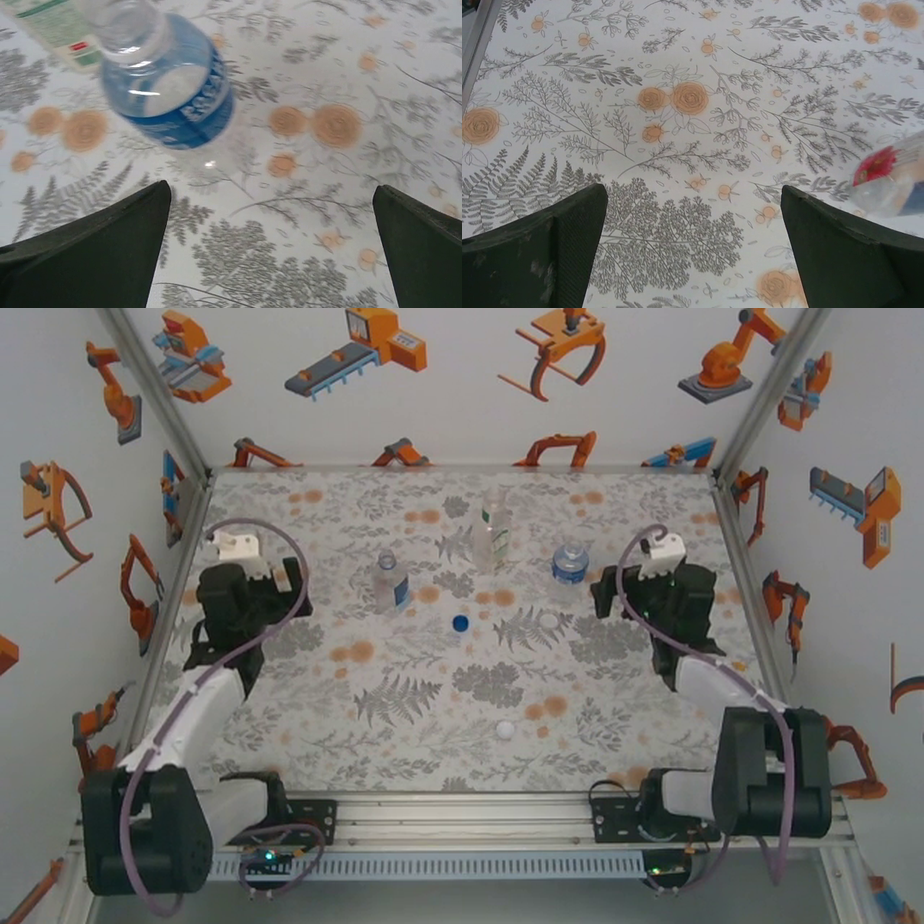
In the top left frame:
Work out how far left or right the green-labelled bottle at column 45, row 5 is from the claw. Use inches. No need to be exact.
left 6 inches
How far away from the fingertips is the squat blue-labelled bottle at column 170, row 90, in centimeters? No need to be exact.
7 centimeters
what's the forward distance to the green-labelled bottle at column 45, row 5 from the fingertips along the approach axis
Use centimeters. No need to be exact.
15 centimeters
